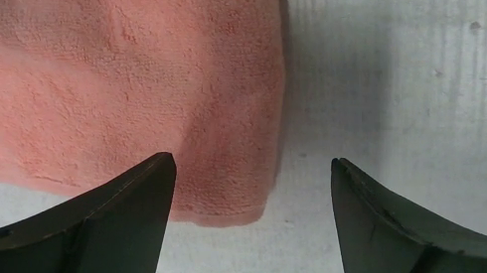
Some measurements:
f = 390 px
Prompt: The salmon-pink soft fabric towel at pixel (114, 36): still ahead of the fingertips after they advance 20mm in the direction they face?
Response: yes

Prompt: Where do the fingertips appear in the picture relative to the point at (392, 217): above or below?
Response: In the picture, the fingertips are above the point at (392, 217).

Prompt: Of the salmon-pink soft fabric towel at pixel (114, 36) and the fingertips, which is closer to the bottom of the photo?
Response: The fingertips are closer to the bottom edge than the salmon-pink soft fabric towel at pixel (114, 36).

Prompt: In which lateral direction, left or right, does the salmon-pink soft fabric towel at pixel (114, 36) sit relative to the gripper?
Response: Easy: left.

